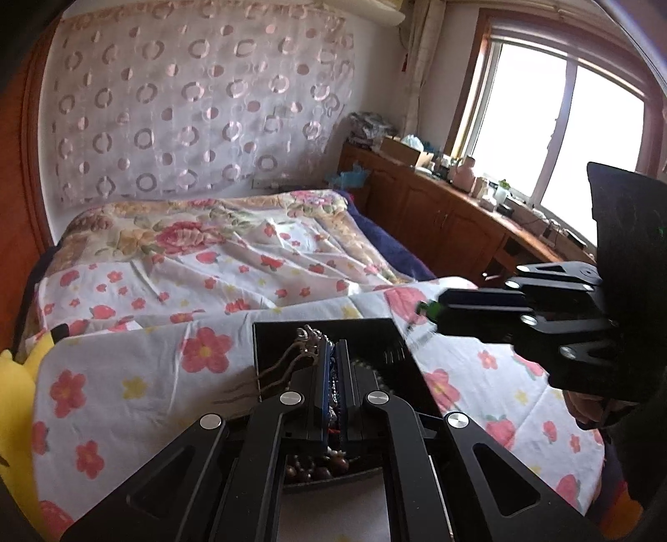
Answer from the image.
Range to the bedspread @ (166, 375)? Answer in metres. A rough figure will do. Its depth is about 0.19 metres.
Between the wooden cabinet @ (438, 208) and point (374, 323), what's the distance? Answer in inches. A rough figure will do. Just about 56 inches.
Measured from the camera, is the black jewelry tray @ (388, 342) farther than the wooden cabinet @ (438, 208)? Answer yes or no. No.
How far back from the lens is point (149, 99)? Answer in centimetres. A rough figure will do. Point (149, 99) sits about 98 centimetres away.
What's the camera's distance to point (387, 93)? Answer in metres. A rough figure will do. I'd estimate 1.79 metres.
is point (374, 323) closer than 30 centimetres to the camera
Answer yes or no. Yes.
